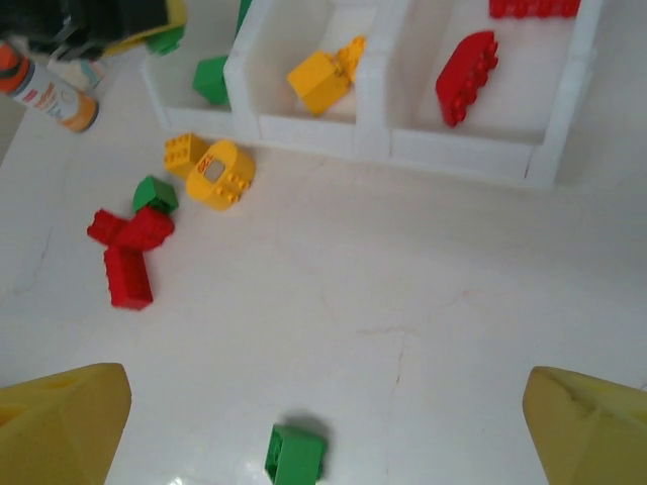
<question>A vertical partition drawn in the image halfway between the green lego at (x=156, y=194) and the yellow brick at (x=319, y=81) splits the picture in two. Which part holds the green lego at (x=156, y=194): left or right?</question>
<answer>left</answer>
<question>Counting sideways only, which of the yellow brick at (x=319, y=81) or the green lego at (x=156, y=194) sits farther from the right side of the frame?</question>
<answer>the green lego</answer>
